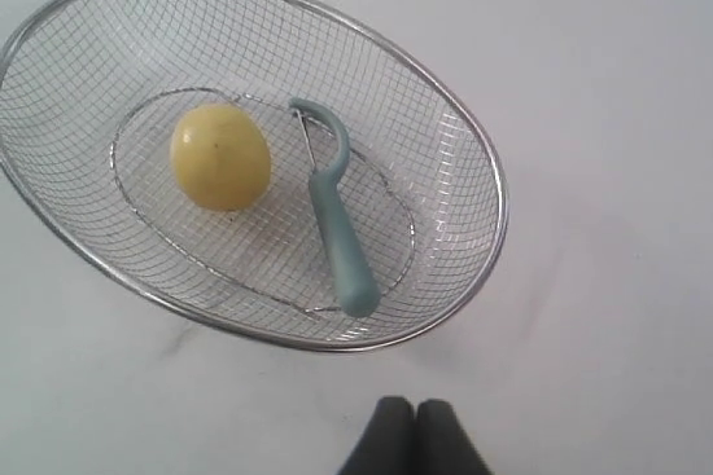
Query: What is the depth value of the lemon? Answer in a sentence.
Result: The distance from the camera to the lemon is 14.3 inches.
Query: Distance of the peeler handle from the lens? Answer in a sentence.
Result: The distance between the lens and the peeler handle is 14.4 inches.
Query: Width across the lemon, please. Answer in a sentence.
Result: A gripper closing on the lemon needs an opening of about 2.2 inches.
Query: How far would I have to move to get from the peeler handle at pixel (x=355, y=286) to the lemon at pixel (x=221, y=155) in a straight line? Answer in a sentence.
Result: The distance of the peeler handle at pixel (x=355, y=286) from the lemon at pixel (x=221, y=155) is about 4.2 inches.
